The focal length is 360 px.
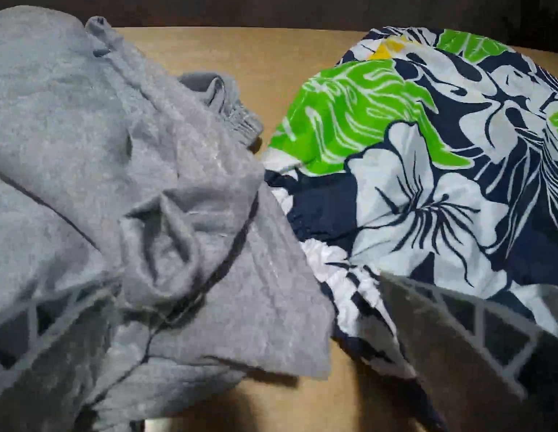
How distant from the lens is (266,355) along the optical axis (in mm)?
120

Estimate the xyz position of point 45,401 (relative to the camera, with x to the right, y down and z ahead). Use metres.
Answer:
(-0.047, 0.038, 0.065)

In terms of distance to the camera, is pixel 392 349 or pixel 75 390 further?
pixel 392 349

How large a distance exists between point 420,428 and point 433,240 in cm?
8.4

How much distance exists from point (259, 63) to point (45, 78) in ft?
0.53

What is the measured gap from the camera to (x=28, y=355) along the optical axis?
2.46 inches

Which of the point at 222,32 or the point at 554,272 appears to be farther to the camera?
the point at 222,32

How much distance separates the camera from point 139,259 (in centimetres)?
10.5

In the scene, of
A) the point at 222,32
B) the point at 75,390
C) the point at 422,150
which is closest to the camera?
the point at 75,390

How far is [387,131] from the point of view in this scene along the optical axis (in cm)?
19.8

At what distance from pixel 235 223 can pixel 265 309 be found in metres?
0.03

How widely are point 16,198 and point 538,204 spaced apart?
0.864 feet

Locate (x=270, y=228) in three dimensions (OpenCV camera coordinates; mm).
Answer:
(-3, 5, 135)

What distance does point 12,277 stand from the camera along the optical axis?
0.09 meters

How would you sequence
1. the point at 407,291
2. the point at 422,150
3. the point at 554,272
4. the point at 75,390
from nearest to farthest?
the point at 75,390, the point at 407,291, the point at 554,272, the point at 422,150

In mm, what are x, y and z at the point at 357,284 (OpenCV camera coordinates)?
(33, 29, 149)

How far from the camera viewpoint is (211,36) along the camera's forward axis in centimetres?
27.0

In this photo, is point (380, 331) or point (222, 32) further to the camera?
point (222, 32)

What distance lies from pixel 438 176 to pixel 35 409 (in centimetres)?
23.0

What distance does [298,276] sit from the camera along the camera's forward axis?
0.12m

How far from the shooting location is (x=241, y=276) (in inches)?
5.03

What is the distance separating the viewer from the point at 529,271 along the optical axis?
0.17m

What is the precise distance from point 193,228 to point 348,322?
0.07 m
